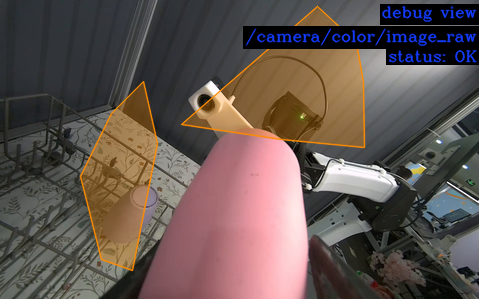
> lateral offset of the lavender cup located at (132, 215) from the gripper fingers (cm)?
19.4 cm to the left.
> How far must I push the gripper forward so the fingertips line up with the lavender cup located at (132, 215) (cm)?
15.9 cm.
